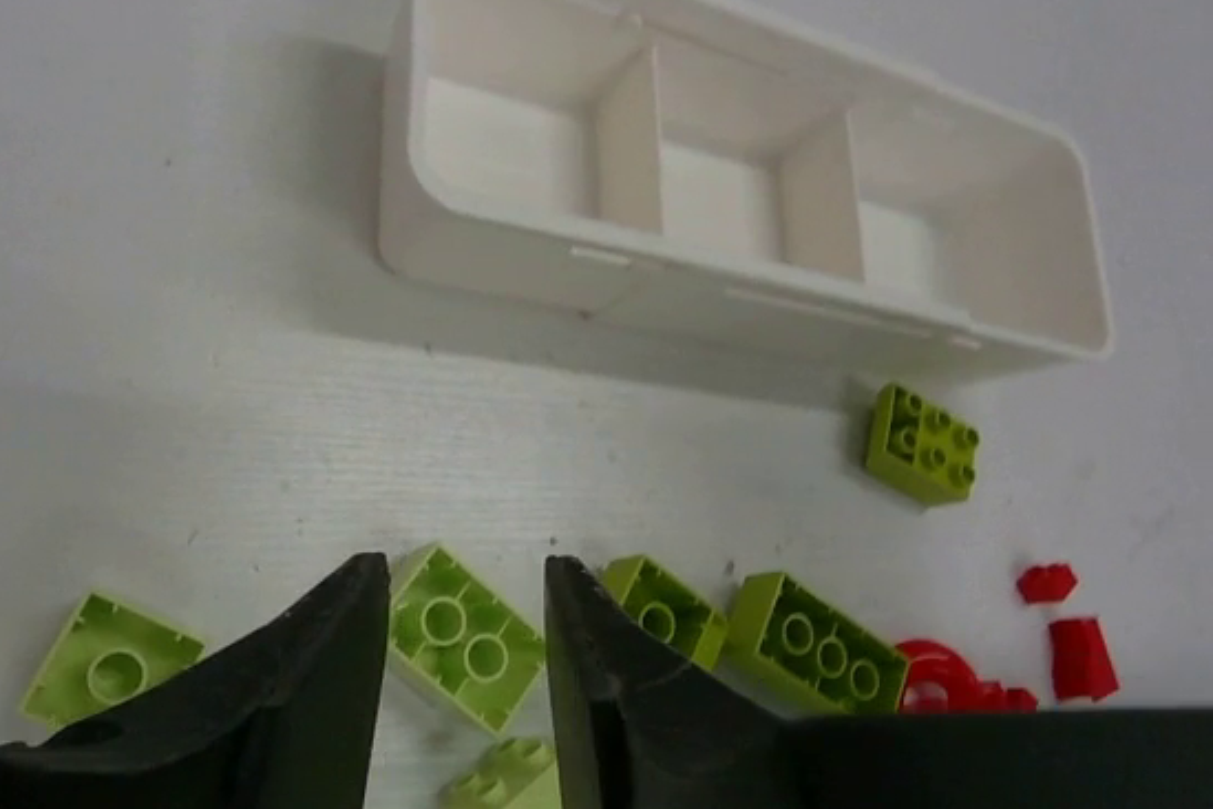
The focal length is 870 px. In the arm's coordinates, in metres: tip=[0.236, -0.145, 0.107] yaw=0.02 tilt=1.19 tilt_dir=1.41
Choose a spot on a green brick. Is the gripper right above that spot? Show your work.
Green brick: pixel (502, 807)
Spot straight below the gripper: (338, 626)
Offset right in the image ≈ 0.038 m
Offset up in the image ≈ -0.047 m
Image right, in the arm's axes = (cos(yaw), sin(yaw)) = (cos(0.02), sin(0.02)) = (1.000, 0.020)
Image up, in the arm's axes = (-sin(yaw), cos(yaw)) = (-0.020, 1.000)
Move = offset right × image right + offset up × image up = 0.038 × (1.000, 0.020) + (-0.047) × (-0.020, 1.000) = (0.039, -0.046) m
New position = tip + move = (0.236, -0.145) + (0.039, -0.046) = (0.275, -0.191) m
Length of the move = √(0.039² + (-0.046)²) = 0.060 m
Lined up (within 0.02 m)? 0.060 ≥ 0.02, so no
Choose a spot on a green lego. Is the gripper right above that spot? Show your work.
Green lego: pixel (811, 655)
Spot straight below the gripper: (338, 626)
Offset right in the image ≈ 0.155 m
Offset up in the image ≈ -0.006 m
Image right, in the arm's axes = (cos(yaw), sin(yaw)) = (cos(0.02), sin(0.02)) = (1.000, 0.020)
Image up, in the arm's axes = (-sin(yaw), cos(yaw)) = (-0.020, 1.000)
Move = offset right × image right + offset up × image up = 0.155 × (1.000, 0.020) + (-0.006) × (-0.020, 1.000) = (0.155, -0.003) m
New position = tip + move = (0.236, -0.145) + (0.155, -0.003) = (0.391, -0.148) m
Length of the move = √(0.155² + (-0.003)²) = 0.155 m
Lined up (within 0.02 m)? 0.155 ≥ 0.02, so no
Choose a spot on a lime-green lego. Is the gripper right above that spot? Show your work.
Lime-green lego: pixel (920, 456)
Spot straight below the gripper: (338, 626)
Offset right in the image ≈ 0.218 m
Offset up in the image ≈ 0.071 m
Image right, in the arm's axes = (cos(yaw), sin(yaw)) = (cos(0.02), sin(0.02)) = (1.000, 0.020)
Image up, in the arm's axes = (-sin(yaw), cos(yaw)) = (-0.020, 1.000)
Move = offset right × image right + offset up × image up = 0.218 × (1.000, 0.020) + 0.071 × (-0.020, 1.000) = (0.217, 0.075) m
New position = tip + move = (0.236, -0.145) + (0.217, 0.075) = (0.453, -0.070) m
Length of the move = √(0.217² + 0.075²) = 0.230 m
Lined up (within 0.02 m)? 0.230 ≥ 0.02, so no
